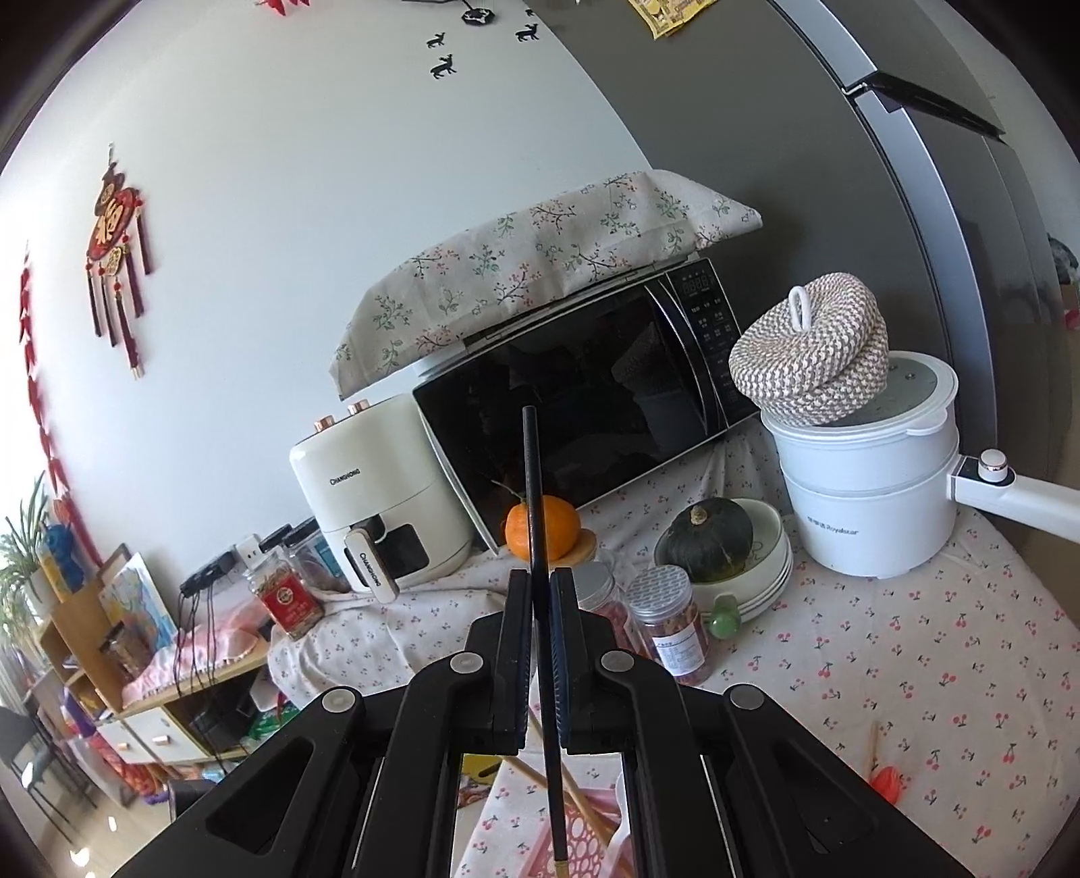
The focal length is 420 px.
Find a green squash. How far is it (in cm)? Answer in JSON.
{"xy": [707, 541], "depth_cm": 39.9}
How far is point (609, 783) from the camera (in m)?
0.292
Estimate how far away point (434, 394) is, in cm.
49.8
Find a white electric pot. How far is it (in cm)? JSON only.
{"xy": [879, 479], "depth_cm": 27.7}
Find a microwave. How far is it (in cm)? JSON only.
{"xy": [620, 367], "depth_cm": 52.5}
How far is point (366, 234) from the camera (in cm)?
71.1
